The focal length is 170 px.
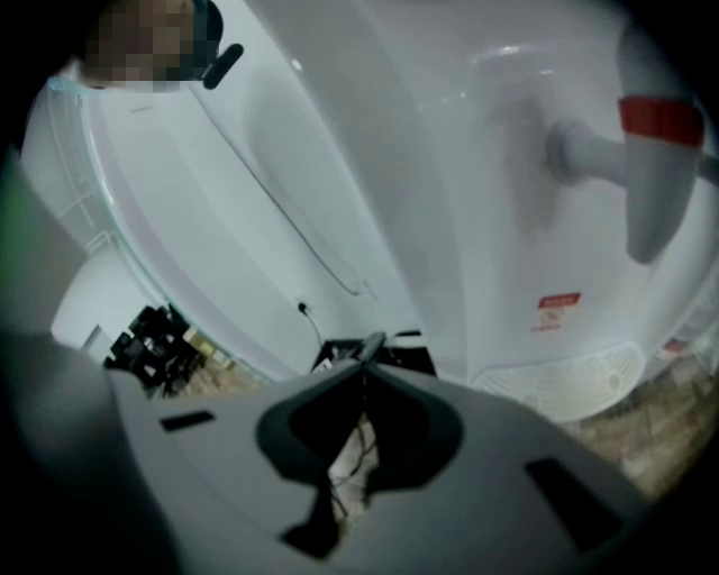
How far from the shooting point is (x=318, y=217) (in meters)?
0.381

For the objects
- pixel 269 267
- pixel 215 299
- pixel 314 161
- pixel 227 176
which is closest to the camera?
pixel 314 161

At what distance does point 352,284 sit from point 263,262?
0.355 m

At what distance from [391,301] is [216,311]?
1.873 feet

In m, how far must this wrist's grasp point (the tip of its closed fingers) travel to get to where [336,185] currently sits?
0.334

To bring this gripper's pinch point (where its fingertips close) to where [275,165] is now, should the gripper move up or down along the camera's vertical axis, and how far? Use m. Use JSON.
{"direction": "up", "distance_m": 0.325}

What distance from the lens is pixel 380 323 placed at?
599 millimetres

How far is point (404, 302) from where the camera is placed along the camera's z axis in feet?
1.581

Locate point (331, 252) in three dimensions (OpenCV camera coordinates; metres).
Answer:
(-0.079, -0.087, 0.442)

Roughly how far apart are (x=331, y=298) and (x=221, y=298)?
384mm

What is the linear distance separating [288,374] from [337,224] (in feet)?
2.087

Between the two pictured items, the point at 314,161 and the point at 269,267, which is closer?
the point at 314,161

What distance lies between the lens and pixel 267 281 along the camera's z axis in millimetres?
638

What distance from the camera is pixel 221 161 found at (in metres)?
0.332

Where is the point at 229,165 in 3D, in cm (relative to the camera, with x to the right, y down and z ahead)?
(-36.2, -32.8, 33.8)

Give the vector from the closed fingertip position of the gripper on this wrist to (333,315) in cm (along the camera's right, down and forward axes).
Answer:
(-10.6, 6.7, 55.5)

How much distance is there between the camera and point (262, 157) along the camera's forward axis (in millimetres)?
308

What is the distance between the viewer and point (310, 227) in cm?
40.9

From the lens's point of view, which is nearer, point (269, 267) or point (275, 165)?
point (275, 165)

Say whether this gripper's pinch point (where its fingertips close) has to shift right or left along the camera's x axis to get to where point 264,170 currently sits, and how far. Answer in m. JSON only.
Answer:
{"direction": "left", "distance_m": 0.226}

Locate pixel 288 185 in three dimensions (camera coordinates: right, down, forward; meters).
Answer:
(-0.171, -0.231, 0.344)

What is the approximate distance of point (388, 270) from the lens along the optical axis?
422 millimetres

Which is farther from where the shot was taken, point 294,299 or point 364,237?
point 294,299

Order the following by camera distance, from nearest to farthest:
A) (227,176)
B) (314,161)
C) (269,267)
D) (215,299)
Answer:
(314,161)
(227,176)
(215,299)
(269,267)

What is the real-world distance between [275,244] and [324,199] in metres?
0.246

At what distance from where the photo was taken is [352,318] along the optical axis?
0.634m

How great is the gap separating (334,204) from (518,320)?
0.374 meters
